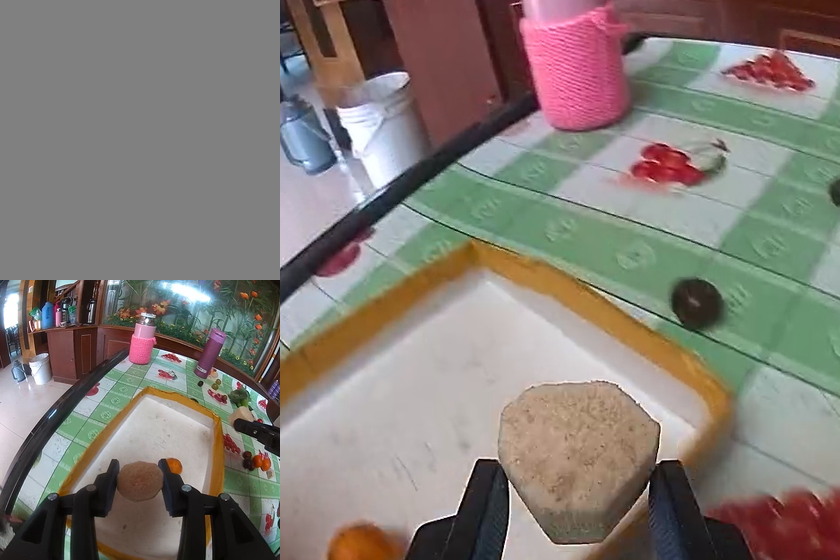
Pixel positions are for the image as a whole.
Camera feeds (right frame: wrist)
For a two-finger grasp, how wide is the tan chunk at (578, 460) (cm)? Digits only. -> 3.3
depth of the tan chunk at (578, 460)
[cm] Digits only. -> 10.3
